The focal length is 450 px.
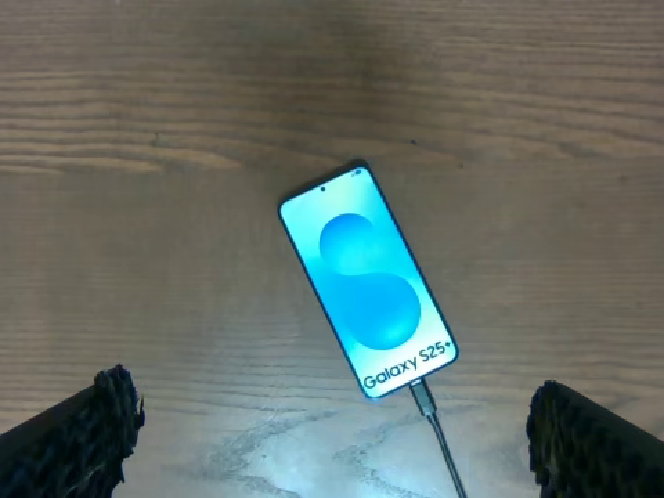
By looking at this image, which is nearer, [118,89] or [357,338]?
[357,338]

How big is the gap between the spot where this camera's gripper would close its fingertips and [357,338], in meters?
0.228

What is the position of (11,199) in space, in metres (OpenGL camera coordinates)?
(-0.240, 0.037, -0.336)

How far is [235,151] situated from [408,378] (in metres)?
0.209

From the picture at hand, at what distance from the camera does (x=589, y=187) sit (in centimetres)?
33.9

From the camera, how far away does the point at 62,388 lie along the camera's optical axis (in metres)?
0.324

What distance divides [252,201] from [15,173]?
18.0cm

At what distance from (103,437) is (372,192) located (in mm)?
260

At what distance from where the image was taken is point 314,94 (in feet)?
1.128

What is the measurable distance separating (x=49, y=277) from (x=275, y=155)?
190mm

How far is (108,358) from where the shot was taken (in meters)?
0.326

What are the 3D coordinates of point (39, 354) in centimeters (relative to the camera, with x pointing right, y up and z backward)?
(-21.3, -7.7, -32.6)

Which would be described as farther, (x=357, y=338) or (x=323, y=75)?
(x=323, y=75)

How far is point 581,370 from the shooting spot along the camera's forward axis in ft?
1.076

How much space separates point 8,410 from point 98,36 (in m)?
0.287

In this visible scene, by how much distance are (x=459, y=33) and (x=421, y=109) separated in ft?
0.228

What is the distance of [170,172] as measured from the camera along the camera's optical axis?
338 millimetres

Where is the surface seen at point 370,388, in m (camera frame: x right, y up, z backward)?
(0.027, -0.099, -0.319)

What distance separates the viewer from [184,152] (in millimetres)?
339

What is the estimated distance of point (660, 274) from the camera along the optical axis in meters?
0.334

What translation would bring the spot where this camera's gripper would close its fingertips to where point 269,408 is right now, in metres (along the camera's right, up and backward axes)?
(-0.045, -0.082, -0.229)

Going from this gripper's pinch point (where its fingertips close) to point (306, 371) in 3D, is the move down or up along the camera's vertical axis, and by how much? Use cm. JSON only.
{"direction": "down", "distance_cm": 5.5}

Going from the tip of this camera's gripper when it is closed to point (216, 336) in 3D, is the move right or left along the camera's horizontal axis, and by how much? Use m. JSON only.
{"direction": "left", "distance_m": 0.084}

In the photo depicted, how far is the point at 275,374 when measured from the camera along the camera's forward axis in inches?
12.85

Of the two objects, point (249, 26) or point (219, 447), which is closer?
point (219, 447)
